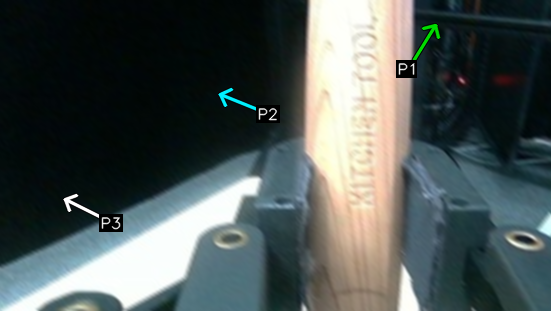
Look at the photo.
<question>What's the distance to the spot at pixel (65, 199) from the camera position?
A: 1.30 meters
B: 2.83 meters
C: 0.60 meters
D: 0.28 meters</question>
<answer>A</answer>
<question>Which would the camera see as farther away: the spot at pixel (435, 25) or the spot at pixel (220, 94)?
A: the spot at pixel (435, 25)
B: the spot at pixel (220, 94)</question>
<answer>B</answer>
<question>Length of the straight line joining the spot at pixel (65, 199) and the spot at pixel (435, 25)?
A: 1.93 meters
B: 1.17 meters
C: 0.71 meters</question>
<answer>B</answer>
